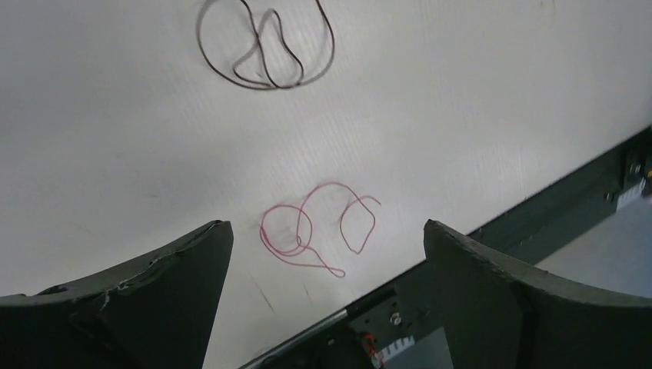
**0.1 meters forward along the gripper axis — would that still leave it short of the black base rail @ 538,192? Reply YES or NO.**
YES

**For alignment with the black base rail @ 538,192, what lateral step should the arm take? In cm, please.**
right 29.0

